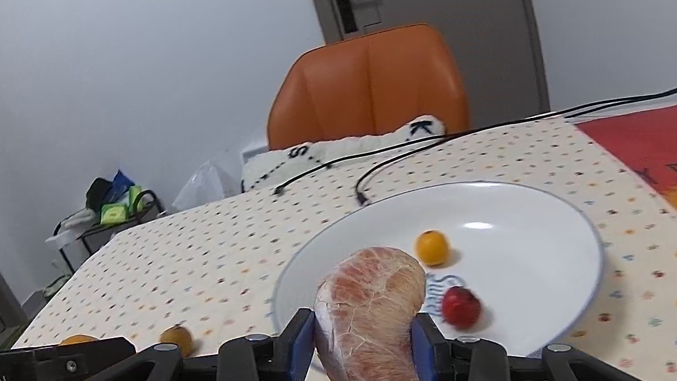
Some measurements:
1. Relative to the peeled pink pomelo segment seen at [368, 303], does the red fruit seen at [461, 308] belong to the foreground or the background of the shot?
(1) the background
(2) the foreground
(1) the background
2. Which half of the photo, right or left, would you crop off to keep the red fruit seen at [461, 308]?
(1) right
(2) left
(2) left
